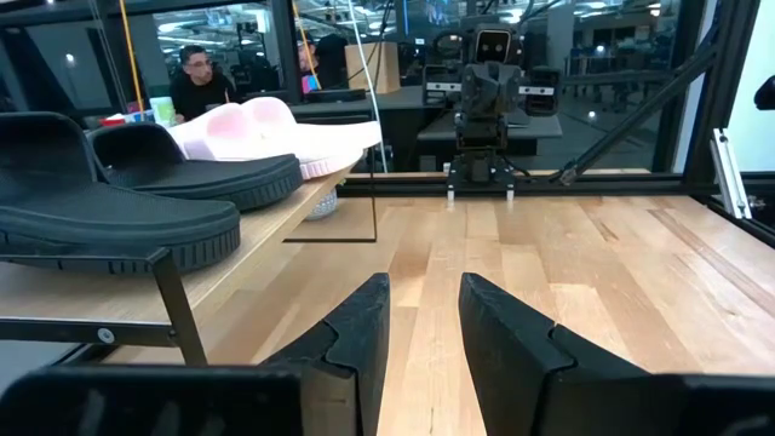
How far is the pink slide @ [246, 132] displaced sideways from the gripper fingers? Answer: 6.3 inches left
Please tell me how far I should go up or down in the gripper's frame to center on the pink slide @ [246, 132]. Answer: 0.2 inches up
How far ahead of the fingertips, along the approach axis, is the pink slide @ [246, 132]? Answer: around 12.2 inches
